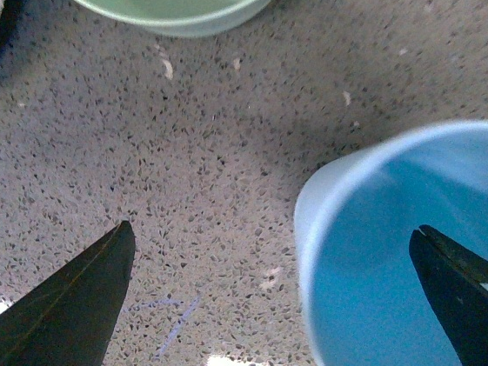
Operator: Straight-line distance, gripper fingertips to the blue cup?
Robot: about 2.7 in
